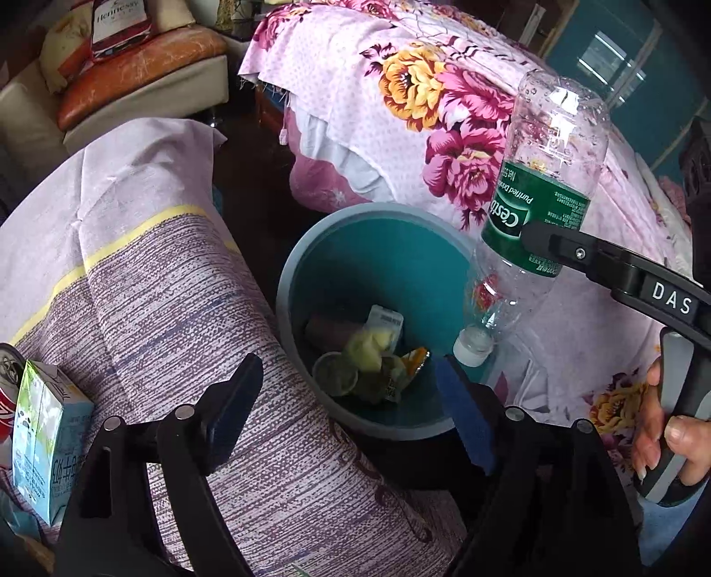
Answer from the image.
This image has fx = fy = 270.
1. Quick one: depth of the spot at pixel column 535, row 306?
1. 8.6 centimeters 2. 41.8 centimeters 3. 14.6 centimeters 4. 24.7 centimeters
3.
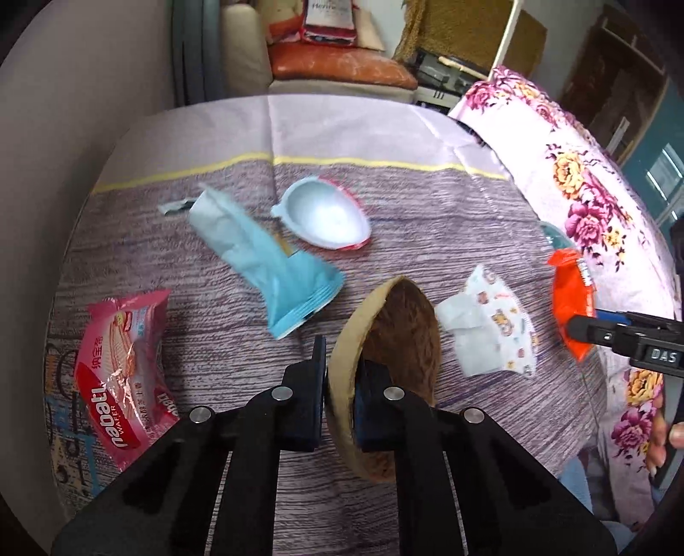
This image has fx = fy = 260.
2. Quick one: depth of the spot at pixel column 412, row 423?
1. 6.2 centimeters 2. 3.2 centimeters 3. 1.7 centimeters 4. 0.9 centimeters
1.
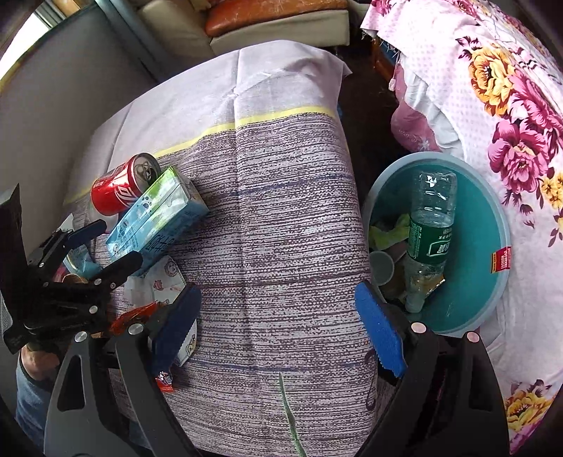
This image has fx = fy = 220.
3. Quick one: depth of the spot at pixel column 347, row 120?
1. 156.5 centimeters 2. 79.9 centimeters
2.
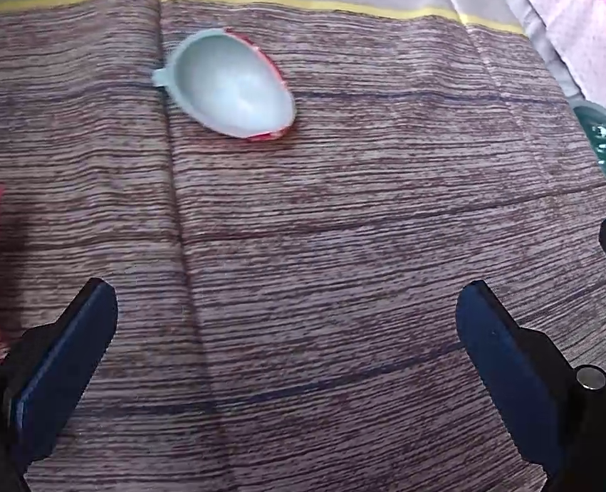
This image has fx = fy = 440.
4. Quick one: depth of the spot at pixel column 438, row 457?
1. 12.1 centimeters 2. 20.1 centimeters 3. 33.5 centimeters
2.
